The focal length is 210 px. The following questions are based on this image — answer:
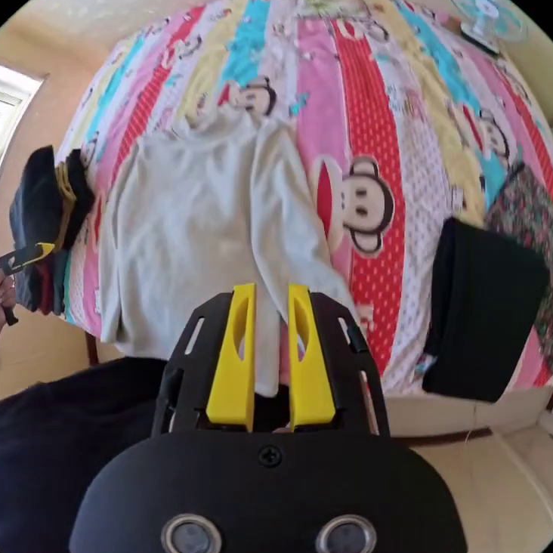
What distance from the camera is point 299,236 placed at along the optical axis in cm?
36.7

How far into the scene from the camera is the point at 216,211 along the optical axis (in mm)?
400

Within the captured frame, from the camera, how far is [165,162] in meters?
0.44

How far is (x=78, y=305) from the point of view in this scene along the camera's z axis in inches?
19.43

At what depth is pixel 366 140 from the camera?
1.219 feet

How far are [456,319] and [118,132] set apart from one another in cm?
102.6

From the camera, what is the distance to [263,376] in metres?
0.37

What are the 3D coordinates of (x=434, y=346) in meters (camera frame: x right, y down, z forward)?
(0.305, 0.127, 0.324)

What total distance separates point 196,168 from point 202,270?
0.747 feet

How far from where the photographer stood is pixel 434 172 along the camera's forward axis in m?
0.35

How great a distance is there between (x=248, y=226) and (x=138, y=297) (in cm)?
30.9

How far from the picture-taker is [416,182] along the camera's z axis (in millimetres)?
353

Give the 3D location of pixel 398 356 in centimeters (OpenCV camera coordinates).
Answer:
(23.5, 14.7, 34.7)

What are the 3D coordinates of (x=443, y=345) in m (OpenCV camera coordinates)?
(0.311, 0.120, 0.305)

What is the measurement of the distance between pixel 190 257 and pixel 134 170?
12.76 inches

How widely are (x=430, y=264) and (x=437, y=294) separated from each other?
0.195 ft

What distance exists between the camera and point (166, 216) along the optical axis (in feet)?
1.36

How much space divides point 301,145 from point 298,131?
0.04 m
